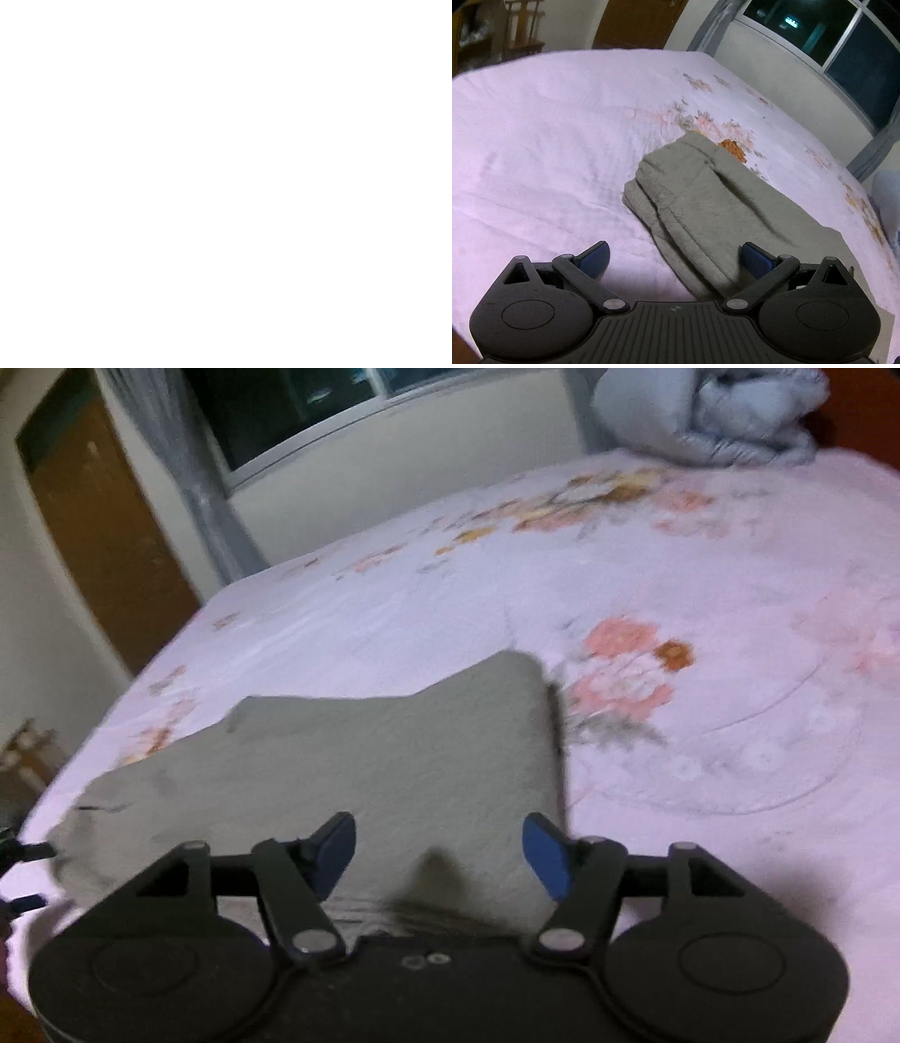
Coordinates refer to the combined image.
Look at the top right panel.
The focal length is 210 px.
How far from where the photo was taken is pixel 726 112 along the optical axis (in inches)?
18.22

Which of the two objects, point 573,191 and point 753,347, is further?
point 573,191

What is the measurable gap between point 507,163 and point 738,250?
0.203 metres

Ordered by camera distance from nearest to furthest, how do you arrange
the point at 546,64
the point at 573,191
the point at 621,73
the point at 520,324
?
the point at 520,324, the point at 573,191, the point at 546,64, the point at 621,73

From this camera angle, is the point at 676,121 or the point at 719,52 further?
the point at 719,52

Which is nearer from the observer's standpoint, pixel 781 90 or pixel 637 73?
pixel 637 73

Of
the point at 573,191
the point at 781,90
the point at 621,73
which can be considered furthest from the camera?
the point at 781,90

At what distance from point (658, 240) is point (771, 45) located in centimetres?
175.1

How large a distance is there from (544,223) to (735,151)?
1.002ft

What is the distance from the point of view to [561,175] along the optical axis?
157mm

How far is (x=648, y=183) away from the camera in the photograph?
0.533 ft

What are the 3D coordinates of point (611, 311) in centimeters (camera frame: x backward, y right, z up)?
(-5.8, -2.1, -3.8)

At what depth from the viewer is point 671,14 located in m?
1.276

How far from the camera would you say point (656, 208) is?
0.158 metres

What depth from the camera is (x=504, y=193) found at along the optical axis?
11.8cm

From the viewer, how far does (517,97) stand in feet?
0.610

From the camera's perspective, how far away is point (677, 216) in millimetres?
149

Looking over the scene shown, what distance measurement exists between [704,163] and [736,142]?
200 mm

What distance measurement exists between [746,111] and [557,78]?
19.77 inches

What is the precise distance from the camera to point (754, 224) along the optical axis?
7.04 inches

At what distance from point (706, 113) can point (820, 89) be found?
1.513 metres

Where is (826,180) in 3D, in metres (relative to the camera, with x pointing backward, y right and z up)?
(-0.527, 0.466, 0.044)

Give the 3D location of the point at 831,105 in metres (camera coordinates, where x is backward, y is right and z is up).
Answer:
(-1.240, 1.249, 0.719)
